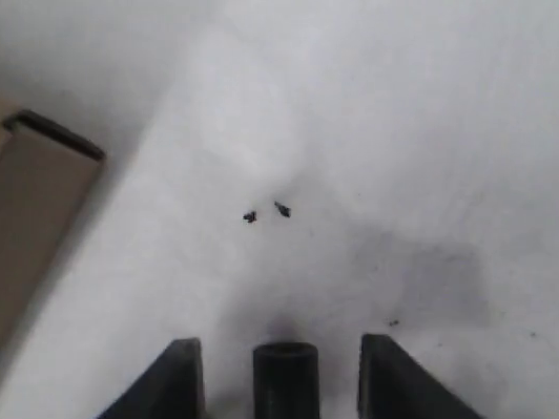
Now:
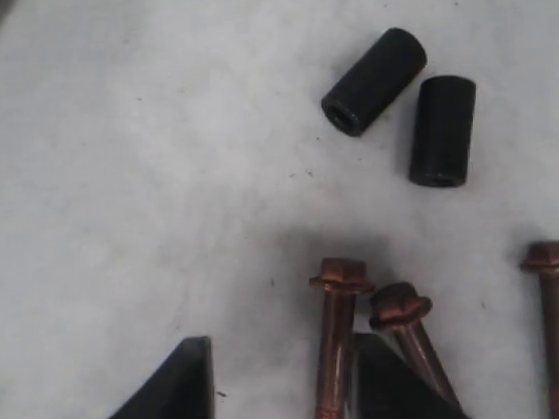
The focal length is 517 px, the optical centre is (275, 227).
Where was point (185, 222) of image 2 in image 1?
out of view
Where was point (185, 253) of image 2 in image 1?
out of view
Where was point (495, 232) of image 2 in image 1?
out of view
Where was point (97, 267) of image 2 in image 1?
out of view
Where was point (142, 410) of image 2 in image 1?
on the gripper
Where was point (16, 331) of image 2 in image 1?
out of view
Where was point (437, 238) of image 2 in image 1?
out of view
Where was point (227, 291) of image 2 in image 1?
out of view
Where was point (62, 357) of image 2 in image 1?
out of view
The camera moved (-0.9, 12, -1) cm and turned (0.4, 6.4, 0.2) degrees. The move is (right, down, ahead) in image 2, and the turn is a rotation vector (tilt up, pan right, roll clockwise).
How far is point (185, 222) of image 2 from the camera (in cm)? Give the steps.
In image 1: out of view, so can't triangulate
Depth: about 17.2 cm
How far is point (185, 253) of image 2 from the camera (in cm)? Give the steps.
In image 1: out of view, so can't triangulate
Depth: about 17.1 cm
